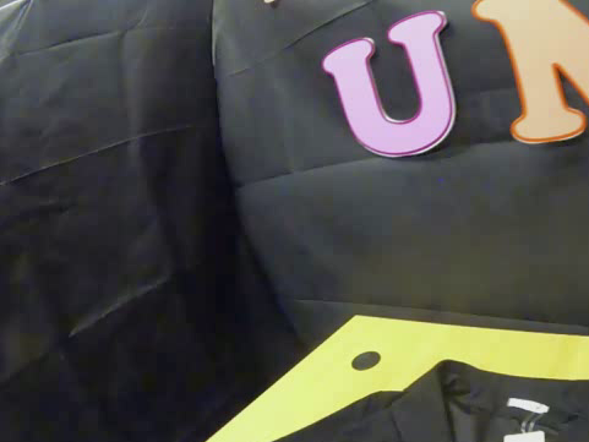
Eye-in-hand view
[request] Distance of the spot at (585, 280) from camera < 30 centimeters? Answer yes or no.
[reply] no
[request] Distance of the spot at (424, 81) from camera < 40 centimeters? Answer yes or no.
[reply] no
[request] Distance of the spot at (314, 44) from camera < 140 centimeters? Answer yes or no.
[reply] yes
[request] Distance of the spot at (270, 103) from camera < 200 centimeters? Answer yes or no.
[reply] yes
